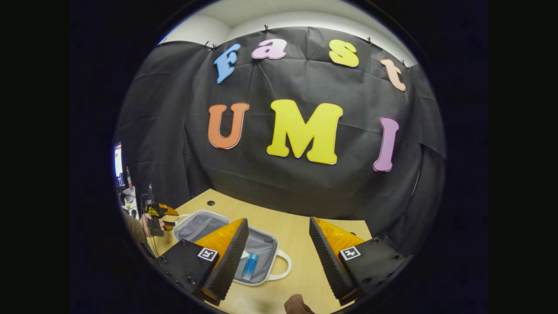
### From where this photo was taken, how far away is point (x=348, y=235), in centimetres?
9.9 centimetres

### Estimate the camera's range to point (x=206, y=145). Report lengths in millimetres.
923 millimetres

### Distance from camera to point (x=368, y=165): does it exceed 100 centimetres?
No

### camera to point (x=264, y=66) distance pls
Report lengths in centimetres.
63.8 centimetres

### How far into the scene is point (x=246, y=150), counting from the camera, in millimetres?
816 millimetres

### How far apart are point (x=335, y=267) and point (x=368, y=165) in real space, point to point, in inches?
27.2 inches

